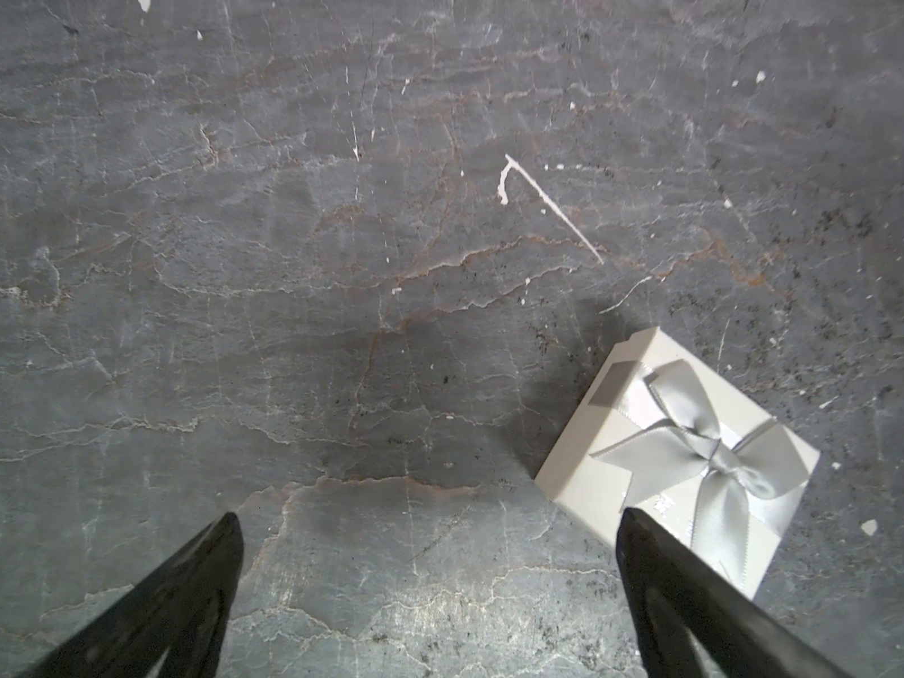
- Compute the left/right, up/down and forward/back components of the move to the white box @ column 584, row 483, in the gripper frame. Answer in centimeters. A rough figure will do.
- Right by 6 cm / down by 2 cm / forward by 4 cm.
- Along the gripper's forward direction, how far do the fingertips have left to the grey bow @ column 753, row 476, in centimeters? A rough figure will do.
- 3 cm.
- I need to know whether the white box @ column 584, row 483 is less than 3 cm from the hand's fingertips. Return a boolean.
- False
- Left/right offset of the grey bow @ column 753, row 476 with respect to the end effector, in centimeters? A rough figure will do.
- Right by 11 cm.
